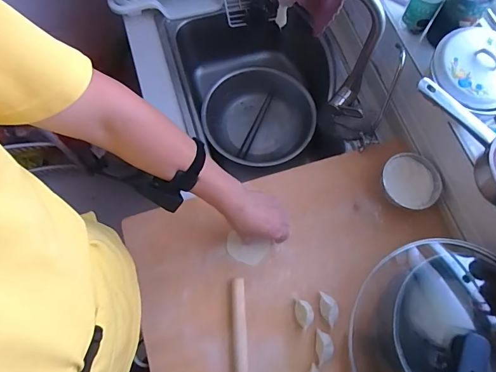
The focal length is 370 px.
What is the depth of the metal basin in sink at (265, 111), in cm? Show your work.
Edge pixels: (200, 117), (316, 117)
True size ≈ 33.4 cm
Size in the image = 316 − 200 = 116 px
Depth = focal length × true size / size in the image = 370 × 33.4 / 116 = 106.5 cm
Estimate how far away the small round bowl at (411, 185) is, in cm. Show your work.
Edge pixels: (381, 181), (442, 181)
True size ≈ 12.7 cm
Size in the image = 442 − 381 = 61 px
Depth = focal length × true size / size in the image = 370 × 12.7 / 61 = 77.0 cm
